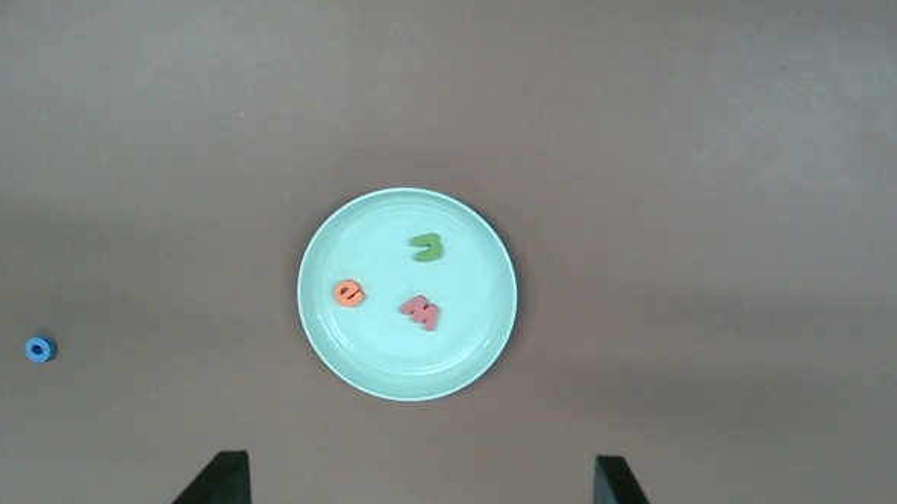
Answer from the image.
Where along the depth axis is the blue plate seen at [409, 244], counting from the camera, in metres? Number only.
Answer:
0.539
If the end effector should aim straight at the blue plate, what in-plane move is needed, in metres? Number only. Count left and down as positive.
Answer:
(0.037, -0.026)
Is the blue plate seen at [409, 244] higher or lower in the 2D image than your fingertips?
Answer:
higher
